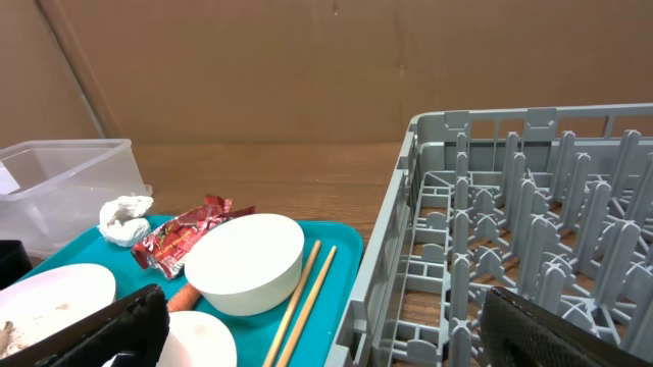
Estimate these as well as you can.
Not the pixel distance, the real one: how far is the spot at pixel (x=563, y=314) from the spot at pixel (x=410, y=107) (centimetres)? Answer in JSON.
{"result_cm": 41.3}

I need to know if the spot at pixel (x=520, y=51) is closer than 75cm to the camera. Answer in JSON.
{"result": true}

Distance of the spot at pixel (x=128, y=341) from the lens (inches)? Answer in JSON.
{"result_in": 3.0}

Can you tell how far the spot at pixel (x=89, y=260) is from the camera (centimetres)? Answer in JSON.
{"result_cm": 44.0}

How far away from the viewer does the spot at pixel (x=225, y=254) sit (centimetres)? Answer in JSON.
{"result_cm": 34.3}

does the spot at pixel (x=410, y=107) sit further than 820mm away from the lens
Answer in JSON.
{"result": false}

